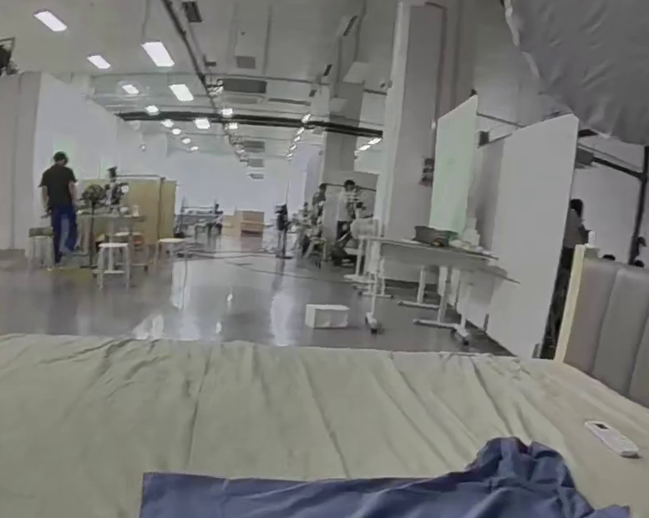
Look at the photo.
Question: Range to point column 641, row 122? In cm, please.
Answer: 132.2

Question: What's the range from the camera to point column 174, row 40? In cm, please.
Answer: 713.5

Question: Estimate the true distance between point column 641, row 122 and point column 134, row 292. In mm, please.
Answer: 4304

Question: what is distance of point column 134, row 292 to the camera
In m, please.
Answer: 4.448

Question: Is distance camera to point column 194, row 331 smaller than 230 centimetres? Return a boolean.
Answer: false

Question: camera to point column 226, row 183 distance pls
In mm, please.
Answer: 7471

